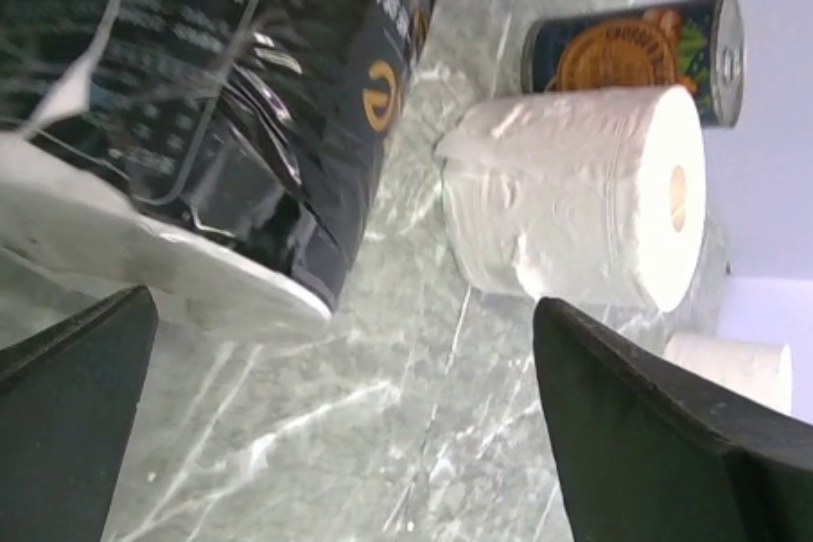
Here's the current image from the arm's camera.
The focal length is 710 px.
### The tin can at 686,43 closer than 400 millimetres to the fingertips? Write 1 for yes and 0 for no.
1

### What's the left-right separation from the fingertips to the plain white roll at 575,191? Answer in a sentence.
In the left-right direction, the plain white roll at 575,191 is displaced from the claw by 97 millimetres to the right.

